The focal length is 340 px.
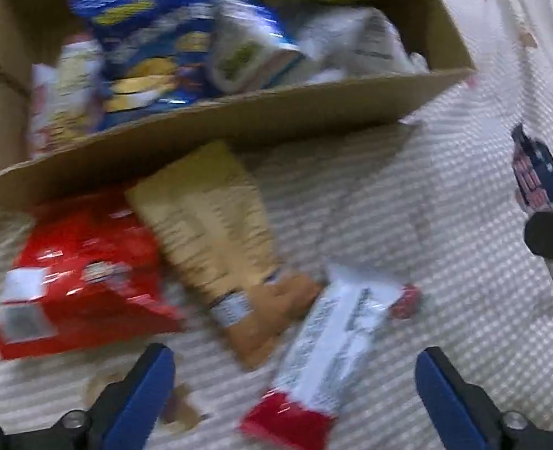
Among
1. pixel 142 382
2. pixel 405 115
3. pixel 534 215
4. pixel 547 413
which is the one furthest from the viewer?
pixel 405 115

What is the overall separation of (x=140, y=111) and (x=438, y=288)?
0.185 meters

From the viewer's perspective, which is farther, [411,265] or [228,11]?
[411,265]

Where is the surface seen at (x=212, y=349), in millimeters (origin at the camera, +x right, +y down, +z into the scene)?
(-33, 62, 162)

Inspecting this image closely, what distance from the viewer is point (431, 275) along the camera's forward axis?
0.183 metres

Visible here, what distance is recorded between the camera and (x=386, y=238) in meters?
0.189

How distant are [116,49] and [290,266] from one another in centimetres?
14.4

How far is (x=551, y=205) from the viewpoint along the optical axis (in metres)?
0.107

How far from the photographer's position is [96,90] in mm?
156

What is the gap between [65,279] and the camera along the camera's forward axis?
0.397 feet

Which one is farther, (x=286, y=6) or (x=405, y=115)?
(x=405, y=115)

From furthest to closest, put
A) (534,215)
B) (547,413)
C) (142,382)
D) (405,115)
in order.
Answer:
(405,115), (547,413), (534,215), (142,382)

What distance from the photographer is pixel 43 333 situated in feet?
0.395

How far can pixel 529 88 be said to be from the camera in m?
0.248

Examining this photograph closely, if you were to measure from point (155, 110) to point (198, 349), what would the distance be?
4.72 inches

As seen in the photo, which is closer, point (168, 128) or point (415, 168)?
point (168, 128)

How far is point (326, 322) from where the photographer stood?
159 millimetres

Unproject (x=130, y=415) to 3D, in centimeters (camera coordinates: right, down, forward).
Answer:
(-3.8, 4.7, 7.1)

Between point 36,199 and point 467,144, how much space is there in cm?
28.4

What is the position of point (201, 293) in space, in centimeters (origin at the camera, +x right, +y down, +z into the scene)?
(-3.6, 3.2, 15.6)

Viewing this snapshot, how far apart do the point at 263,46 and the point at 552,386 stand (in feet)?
0.830

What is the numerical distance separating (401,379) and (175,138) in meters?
0.165

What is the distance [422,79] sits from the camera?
0.152m
